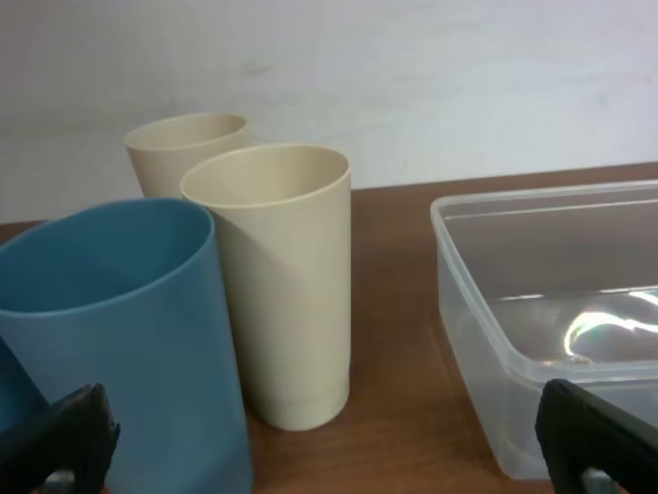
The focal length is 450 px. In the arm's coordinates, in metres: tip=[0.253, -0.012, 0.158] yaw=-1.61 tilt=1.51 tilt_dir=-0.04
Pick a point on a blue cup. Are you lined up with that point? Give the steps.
Blue cup: at (135, 328)
Where the gripper would land if lowered vertically: below the image
Offset right in the image ≈ -0.075 m
Offset up in the image ≈ 0.063 m
Image right, in the arm's axes = (cos(yaw), sin(yaw)) = (cos(-1.61), sin(-1.61)) = (-0.039, -0.999)
Image up, in the arm's axes = (-sin(yaw), cos(yaw)) = (0.999, -0.039)
Move = offset right × image right + offset up × image up = -0.075 × (-0.039, -0.999) + 0.063 × (0.999, -0.039) = (0.066, 0.072) m
Goal = tip + move = (0.253, -0.012) + (0.066, 0.072) = (0.319, 0.060) m
Length of the move = √(0.066² + 0.072²) = 0.098 m
Lined up (within 0.02 m)? 0.098 ≥ 0.02, so no
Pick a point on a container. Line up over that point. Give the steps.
Container: at (605, 276)
Where the gripper would land if lowered vertically: below the image
Offset right in the image ≈ 0.225 m
Offset up in the image ≈ 0.253 m
Image right, in the arm's axes = (cos(yaw), sin(yaw)) = (cos(-1.61), sin(-1.61)) = (-0.039, -0.999)
Image up, in the arm's axes = (-sin(yaw), cos(yaw)) = (0.999, -0.039)
Move = offset right × image right + offset up × image up = 0.225 × (-0.039, -0.999) + 0.253 × (0.999, -0.039) = (0.244, -0.235) m
Goal = tip + move = (0.253, -0.012) + (0.244, -0.235) = (0.497, -0.247) m
Length of the move = √(0.244² + (-0.235)²) = 0.339 m
Lined up to begin with (within 0.02 m)? 0.339 ≥ 0.02, so no
